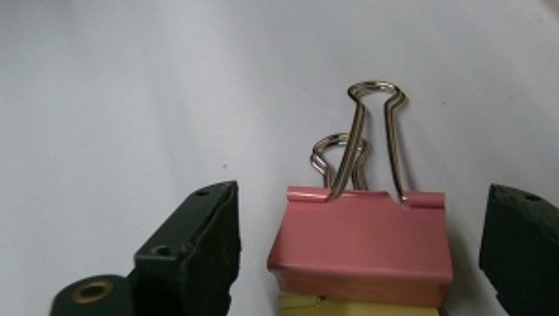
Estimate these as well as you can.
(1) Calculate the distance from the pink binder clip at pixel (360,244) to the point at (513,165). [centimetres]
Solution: Close to 6.2 centimetres.
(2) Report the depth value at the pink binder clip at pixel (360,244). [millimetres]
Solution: I'd estimate 92 millimetres.
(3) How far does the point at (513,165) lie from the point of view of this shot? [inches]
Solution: Roughly 4.6 inches.
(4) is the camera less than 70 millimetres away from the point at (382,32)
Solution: no
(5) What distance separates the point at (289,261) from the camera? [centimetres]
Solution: It's roughly 9.2 centimetres from the lens.
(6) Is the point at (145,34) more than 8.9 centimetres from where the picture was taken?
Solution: yes
